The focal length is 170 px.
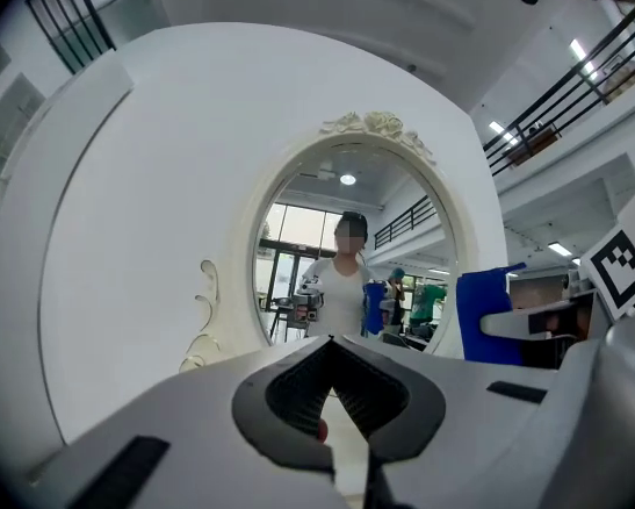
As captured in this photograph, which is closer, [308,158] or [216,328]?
[216,328]

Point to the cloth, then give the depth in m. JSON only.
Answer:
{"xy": [483, 293], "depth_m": 0.147}

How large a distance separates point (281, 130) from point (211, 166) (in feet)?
0.587

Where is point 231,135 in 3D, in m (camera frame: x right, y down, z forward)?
(-0.210, -0.284, 0.352)

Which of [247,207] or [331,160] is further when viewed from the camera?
[331,160]

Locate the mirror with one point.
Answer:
(345, 250)

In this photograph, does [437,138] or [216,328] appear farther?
[437,138]

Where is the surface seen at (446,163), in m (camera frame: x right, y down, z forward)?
(0.375, -0.268, 0.402)

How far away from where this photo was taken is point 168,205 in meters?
0.309

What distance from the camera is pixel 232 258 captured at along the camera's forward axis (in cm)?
28.0

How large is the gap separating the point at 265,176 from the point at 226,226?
118 millimetres

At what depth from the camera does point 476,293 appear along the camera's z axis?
0.154m

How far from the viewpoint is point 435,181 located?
35.8 centimetres

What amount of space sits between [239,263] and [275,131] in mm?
312

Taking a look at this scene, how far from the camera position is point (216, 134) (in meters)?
0.352

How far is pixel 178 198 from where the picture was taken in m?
0.314

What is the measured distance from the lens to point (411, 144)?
1.157 ft

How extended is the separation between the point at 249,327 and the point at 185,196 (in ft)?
0.970

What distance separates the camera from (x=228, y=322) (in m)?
0.263
